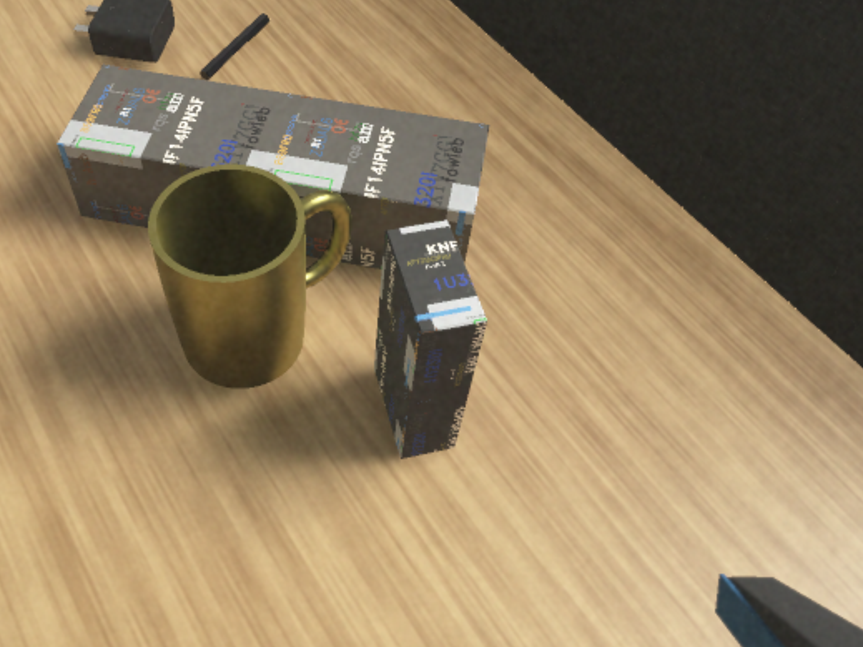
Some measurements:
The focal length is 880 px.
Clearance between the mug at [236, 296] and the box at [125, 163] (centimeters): 1.1 centimetres
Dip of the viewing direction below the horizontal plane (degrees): 55 deg
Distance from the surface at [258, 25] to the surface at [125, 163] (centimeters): 19.7 centimetres
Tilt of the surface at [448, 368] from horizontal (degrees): 90 deg
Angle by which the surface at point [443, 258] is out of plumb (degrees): 90 deg
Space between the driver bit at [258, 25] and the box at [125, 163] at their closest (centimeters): 6.5 centimetres
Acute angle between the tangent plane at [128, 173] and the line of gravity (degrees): 0 deg
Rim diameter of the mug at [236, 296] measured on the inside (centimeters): 6.3 centimetres
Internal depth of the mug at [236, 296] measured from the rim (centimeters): 8.9 centimetres
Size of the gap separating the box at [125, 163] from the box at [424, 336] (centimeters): 5.3 centimetres
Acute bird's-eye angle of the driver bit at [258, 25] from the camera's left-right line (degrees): 62 deg
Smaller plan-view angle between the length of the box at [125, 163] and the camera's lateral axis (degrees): 9 deg
